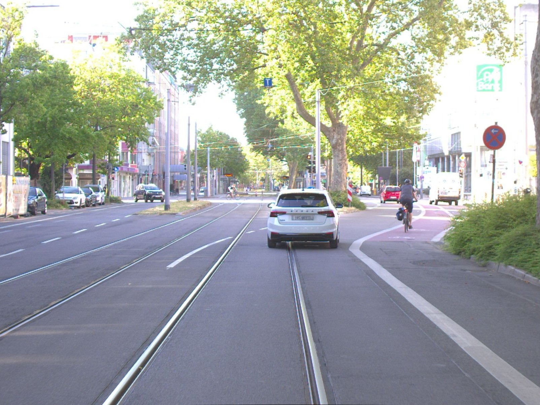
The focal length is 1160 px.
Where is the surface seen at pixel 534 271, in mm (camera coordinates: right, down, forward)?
(4410, 1143, 19262)

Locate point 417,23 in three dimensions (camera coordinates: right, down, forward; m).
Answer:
(8.84, -10.62, 69.07)

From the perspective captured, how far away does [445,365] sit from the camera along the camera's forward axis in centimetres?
982

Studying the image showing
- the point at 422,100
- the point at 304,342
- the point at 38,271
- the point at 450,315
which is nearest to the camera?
the point at 304,342

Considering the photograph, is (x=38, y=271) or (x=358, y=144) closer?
(x=38, y=271)

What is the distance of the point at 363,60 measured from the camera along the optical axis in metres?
69.9

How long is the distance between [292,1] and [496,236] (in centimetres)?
4278

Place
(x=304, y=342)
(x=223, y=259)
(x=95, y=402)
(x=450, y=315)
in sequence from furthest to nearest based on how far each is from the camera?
(x=223, y=259) → (x=450, y=315) → (x=304, y=342) → (x=95, y=402)

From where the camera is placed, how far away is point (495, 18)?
65310 millimetres

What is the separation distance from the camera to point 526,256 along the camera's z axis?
20139 mm

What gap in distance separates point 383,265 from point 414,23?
4368cm

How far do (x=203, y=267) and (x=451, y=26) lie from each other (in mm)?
48030

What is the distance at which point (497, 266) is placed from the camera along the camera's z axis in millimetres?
22105

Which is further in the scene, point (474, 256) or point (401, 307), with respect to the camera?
point (474, 256)

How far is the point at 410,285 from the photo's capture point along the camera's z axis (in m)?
17.7

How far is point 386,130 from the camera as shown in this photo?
261 feet

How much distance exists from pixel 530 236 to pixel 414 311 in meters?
7.39

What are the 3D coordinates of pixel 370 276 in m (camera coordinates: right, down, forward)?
(1.66, 1.21, 19.01)

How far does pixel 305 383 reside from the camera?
8882mm

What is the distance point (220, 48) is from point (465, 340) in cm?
5723

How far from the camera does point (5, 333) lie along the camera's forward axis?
11718 mm

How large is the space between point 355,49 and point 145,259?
45.3 metres
